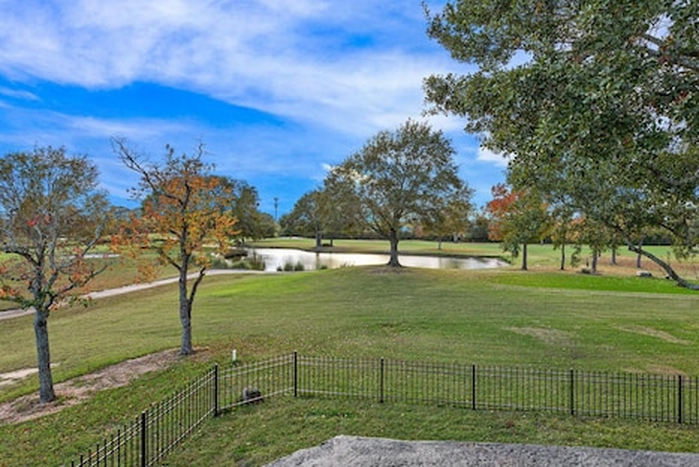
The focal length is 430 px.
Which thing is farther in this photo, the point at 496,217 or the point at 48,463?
the point at 496,217

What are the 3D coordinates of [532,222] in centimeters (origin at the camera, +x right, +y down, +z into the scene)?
(1293, -80, 2947)

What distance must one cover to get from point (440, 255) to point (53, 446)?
66.0 m

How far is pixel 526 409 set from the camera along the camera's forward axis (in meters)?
9.94

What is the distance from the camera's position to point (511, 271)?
1703 inches

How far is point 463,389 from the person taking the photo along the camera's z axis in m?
11.3

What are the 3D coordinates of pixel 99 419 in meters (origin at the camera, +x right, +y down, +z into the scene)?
(-5.99, 4.50, 11.10)

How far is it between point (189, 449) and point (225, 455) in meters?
0.92

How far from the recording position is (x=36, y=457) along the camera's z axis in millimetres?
9466

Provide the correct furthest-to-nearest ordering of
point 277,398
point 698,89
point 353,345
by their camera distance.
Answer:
point 353,345
point 277,398
point 698,89

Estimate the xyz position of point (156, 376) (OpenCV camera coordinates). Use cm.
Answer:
(-583, 435, 1384)

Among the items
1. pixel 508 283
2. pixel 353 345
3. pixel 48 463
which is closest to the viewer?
pixel 48 463

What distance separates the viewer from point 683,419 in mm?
9140

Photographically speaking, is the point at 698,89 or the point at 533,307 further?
the point at 533,307

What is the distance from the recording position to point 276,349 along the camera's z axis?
16.1 m

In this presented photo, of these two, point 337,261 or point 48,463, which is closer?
point 48,463

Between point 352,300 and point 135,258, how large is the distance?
13.5 meters

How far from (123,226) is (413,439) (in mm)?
13824

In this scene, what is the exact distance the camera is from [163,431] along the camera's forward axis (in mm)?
9759

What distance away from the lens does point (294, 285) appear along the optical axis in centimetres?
3443

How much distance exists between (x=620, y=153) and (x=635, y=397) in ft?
23.0

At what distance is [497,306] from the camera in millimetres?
24359

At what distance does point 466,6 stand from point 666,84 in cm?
508
